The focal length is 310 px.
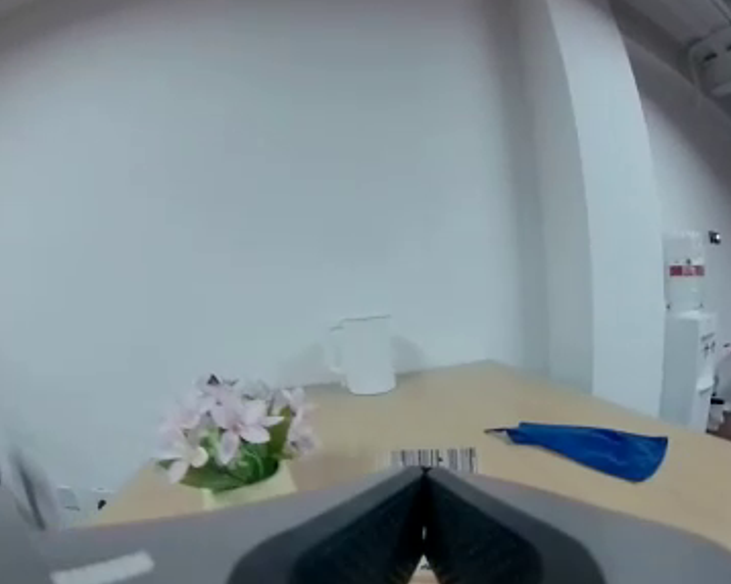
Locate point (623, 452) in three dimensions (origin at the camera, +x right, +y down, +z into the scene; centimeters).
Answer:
(38.5, 24.3, 32.8)

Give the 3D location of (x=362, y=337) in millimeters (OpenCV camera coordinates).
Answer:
(-10, 127, 858)

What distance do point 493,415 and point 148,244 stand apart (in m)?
1.134

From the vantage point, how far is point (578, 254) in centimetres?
95.9

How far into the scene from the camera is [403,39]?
42.08 inches

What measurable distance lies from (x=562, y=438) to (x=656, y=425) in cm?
20.1

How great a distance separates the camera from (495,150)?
111.9 centimetres

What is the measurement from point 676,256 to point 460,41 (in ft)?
4.852

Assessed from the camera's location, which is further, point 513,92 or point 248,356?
point 513,92

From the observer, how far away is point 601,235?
2.997 ft

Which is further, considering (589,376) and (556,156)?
(556,156)

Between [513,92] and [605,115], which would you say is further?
[513,92]

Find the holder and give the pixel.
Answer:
[411, 460]

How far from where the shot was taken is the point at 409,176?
106.7cm

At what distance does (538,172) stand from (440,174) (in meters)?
0.457

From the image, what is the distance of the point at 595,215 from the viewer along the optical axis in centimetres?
91.1

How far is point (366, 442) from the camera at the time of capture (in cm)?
55.6

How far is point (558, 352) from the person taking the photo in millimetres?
1066
